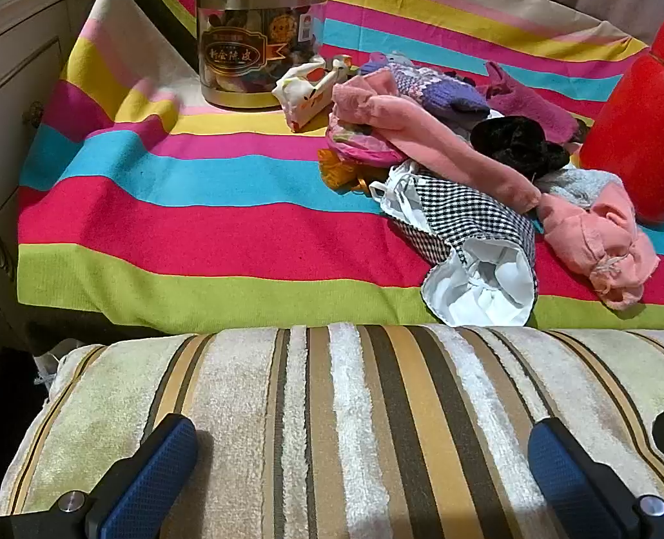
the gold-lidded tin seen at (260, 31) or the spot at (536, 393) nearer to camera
The spot at (536, 393).
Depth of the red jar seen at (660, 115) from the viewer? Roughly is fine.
261 mm.
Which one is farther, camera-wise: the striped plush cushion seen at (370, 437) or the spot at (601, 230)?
The spot at (601, 230).
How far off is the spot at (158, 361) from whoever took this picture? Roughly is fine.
149 mm.
